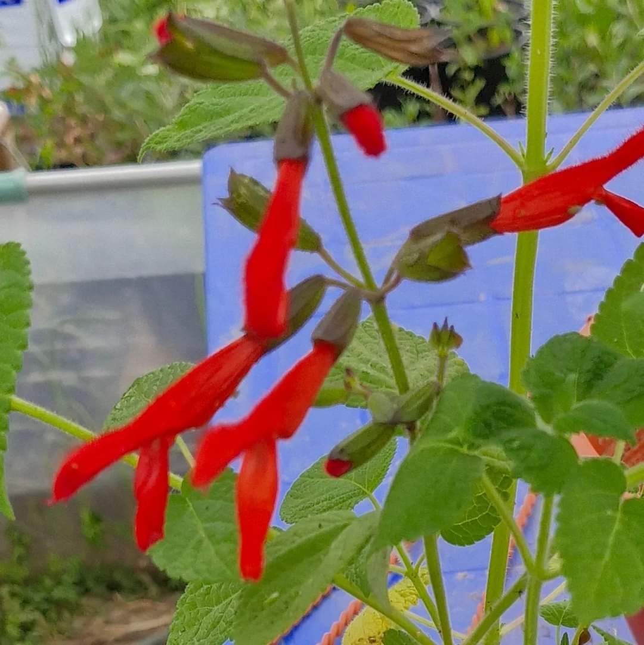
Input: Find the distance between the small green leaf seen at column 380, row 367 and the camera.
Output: 18.5 centimetres.
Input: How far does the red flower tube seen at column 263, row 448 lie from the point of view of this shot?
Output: 14.9 centimetres.
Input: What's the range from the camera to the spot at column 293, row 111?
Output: 15.0 centimetres.
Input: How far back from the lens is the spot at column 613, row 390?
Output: 15.7 centimetres.
